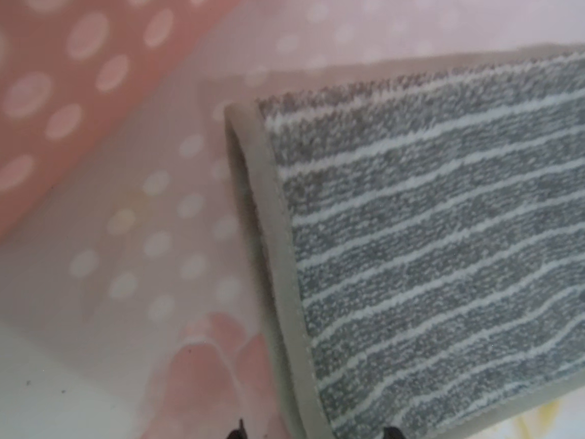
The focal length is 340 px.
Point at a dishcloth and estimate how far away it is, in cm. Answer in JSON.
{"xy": [502, 226], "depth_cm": 13.2}
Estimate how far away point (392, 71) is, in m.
0.118
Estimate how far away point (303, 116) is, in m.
0.106
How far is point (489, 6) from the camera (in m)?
0.127
